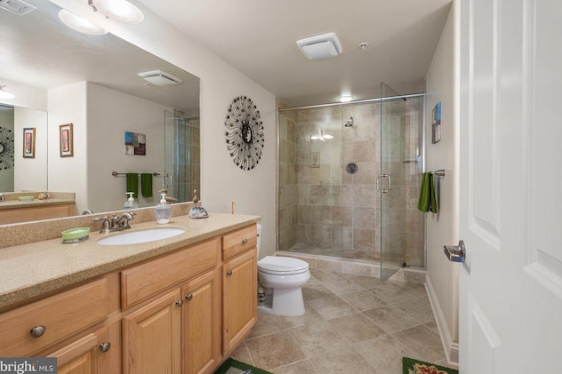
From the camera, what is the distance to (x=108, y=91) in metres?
1.64

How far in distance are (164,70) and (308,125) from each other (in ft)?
8.82

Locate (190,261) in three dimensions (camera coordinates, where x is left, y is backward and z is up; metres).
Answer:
(0.45, -1.37, -0.38)

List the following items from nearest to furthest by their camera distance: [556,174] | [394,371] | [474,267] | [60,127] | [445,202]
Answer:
[556,174] → [474,267] → [60,127] → [394,371] → [445,202]

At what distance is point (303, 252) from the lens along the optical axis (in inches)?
151

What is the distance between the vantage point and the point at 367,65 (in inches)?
108

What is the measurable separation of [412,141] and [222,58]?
2596 millimetres

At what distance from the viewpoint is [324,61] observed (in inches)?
104

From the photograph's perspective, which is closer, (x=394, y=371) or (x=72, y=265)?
(x=72, y=265)

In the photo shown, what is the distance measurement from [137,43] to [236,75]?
3.83 feet

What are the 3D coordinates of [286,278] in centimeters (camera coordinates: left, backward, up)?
(-5, -230, -77)

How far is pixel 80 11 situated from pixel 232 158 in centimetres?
153

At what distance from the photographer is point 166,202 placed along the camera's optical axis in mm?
1944

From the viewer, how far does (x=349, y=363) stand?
175cm

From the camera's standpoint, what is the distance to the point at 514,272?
518mm

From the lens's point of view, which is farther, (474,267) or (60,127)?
(60,127)

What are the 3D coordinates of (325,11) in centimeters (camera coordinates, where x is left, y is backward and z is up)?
(-30, -185, 119)

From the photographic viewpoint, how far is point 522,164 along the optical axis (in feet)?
1.60

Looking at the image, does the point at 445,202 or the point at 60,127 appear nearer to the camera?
the point at 60,127

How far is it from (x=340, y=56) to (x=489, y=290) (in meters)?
2.39

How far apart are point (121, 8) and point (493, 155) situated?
1781 mm

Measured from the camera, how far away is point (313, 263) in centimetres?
357

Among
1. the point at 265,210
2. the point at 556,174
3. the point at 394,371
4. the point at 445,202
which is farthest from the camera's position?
the point at 265,210
